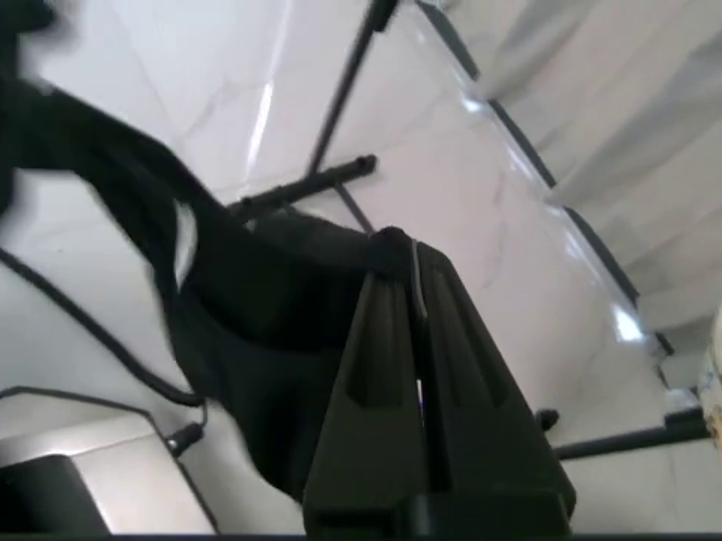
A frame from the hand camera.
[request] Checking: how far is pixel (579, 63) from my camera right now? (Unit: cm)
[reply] 125.2 centimeters.
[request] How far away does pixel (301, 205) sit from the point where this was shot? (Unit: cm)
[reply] 110.0 centimeters.
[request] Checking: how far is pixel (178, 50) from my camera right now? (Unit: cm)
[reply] 116.8 centimeters.
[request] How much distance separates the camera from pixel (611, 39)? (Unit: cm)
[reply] 116.9 centimeters.
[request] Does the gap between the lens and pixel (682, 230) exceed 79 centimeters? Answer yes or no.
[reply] Yes.
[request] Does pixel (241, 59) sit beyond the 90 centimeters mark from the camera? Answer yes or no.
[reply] Yes.
